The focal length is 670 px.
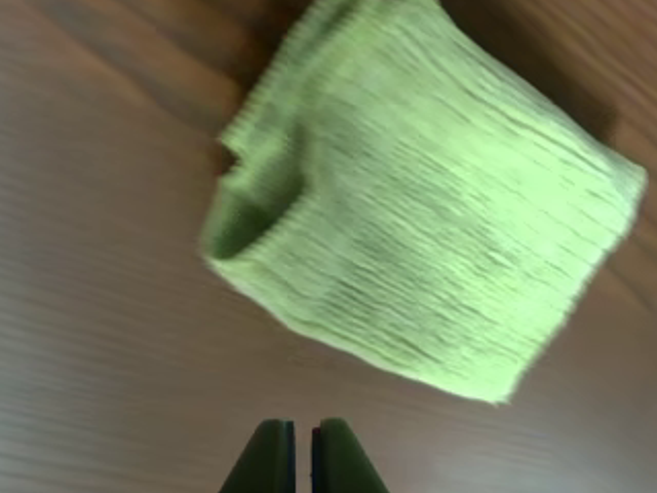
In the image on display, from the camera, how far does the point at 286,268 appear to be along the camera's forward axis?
200mm

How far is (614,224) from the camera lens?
248 mm

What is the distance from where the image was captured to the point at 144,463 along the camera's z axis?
26.3 cm

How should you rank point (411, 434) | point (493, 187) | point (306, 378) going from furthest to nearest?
1. point (411, 434)
2. point (306, 378)
3. point (493, 187)

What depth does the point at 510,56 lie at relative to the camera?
0.260 m

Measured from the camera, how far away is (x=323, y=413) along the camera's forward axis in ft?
0.957

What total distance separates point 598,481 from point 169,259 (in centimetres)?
30.0

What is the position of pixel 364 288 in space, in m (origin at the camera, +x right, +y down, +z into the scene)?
(0.011, 0.014, 0.221)

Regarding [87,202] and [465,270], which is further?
[465,270]

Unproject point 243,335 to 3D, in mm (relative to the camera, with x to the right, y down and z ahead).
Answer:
(-33, 34, 259)

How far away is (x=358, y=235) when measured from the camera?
21.2 cm

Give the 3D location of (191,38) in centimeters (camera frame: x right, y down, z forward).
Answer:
(-4.4, -6.6, 20.7)

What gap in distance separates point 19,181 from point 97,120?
3.1 cm

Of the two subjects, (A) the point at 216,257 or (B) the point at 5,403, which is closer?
(A) the point at 216,257

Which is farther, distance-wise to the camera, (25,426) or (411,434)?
(411,434)

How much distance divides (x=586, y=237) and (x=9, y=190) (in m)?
0.198

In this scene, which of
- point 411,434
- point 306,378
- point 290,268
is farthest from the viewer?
point 411,434

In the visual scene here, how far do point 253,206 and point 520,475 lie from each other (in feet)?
0.798

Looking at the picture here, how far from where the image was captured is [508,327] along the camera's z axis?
258 millimetres

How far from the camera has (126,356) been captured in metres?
0.241

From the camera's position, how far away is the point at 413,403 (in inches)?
12.26

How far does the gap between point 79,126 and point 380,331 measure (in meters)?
0.120

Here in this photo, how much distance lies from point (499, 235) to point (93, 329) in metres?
0.146
